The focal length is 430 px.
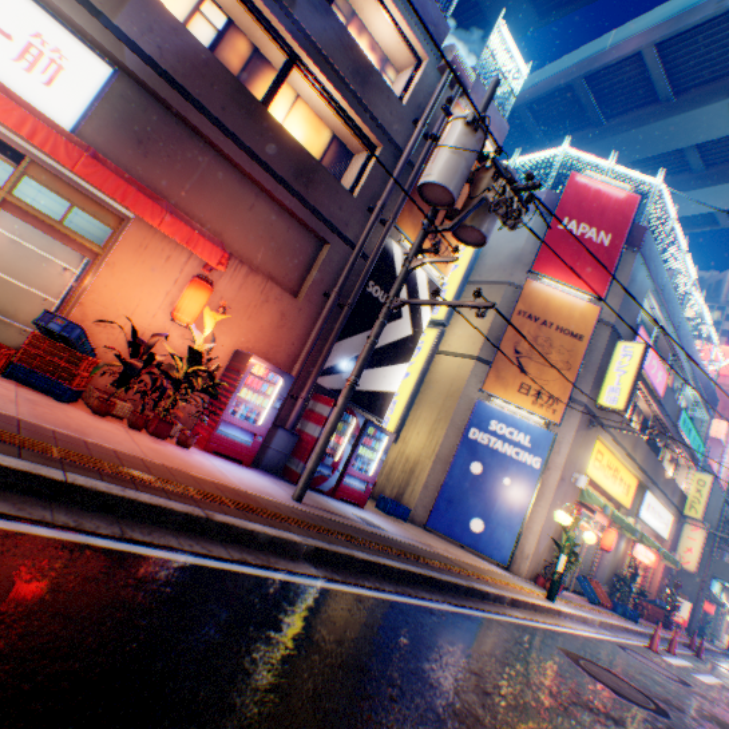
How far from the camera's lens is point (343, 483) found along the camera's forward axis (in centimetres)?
1042

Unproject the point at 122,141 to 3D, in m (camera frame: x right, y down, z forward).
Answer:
(-4.34, -4.01, 7.46)

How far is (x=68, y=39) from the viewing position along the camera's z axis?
22.1ft

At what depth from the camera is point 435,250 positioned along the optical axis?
325 inches

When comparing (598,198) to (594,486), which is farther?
(594,486)

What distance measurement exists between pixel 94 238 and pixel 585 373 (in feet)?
47.5

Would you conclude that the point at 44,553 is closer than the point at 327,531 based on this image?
Yes

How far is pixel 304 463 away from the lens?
31.5ft

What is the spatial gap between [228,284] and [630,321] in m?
14.4

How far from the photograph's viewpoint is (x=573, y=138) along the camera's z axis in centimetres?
2659

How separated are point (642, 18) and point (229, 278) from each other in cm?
2650

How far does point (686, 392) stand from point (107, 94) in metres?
27.4

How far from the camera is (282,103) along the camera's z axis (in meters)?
10.0

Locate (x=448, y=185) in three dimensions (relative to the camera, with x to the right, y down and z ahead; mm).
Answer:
(1524, -3255, 7691)

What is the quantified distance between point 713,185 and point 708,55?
7154 mm

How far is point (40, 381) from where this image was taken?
6.33 metres

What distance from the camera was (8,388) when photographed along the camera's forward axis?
18.5 ft

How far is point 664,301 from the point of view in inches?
694

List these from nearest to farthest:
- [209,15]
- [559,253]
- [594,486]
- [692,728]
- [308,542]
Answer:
[308,542]
[692,728]
[209,15]
[559,253]
[594,486]

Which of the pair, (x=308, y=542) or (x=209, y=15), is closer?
(x=308, y=542)

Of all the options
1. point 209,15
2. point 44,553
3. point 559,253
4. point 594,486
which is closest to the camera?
point 44,553

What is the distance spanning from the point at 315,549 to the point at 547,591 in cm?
848

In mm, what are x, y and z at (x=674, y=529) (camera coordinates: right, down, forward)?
(16546, 8745, 23472)
